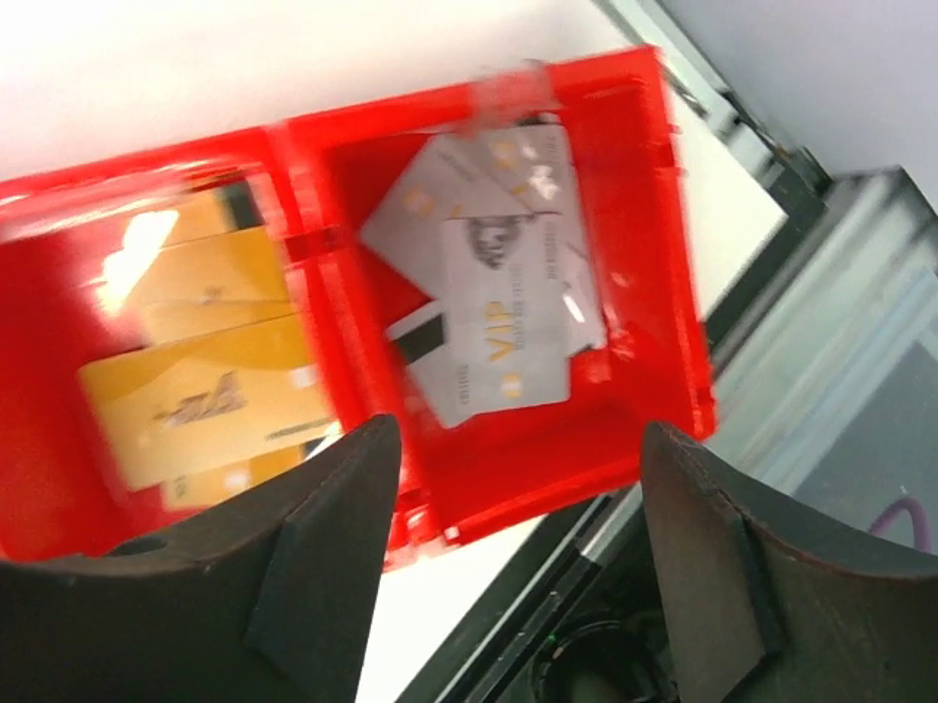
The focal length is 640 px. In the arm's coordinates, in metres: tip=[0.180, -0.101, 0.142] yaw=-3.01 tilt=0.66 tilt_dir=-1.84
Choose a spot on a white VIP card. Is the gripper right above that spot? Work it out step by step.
White VIP card: at (506, 330)
Where the gripper would land: (432, 313)
Offset right in the picture ≈ 0.032 m
Offset up in the picture ≈ -0.009 m
Picture right, in the arm's axes = (cos(yaw), sin(yaw)) = (cos(-3.01), sin(-3.01)) = (-0.991, -0.131)
Picture up, in the arm's axes = (-sin(yaw), cos(yaw)) = (0.131, -0.991)
Move = offset right × picture right + offset up × picture up = 0.032 × (-0.991, -0.131) + (-0.009) × (0.131, -0.991) = (-0.033, 0.005) m
Target = tip + move = (0.180, -0.101) + (-0.033, 0.005) = (0.147, -0.096) m
Length of the move = √((-0.033)² + 0.005²) = 0.033 m
Lined up (within 0.02 m)? 0.033 ≥ 0.02, so no
